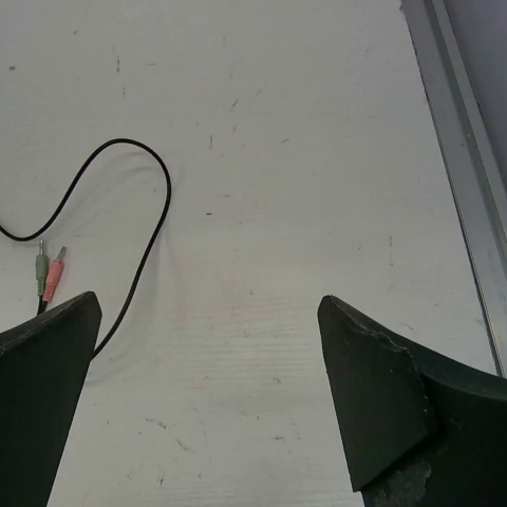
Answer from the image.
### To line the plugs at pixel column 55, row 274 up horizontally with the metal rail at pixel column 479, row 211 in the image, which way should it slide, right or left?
Right.

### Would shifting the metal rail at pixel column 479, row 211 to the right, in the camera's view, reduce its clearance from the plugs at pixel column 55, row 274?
No.

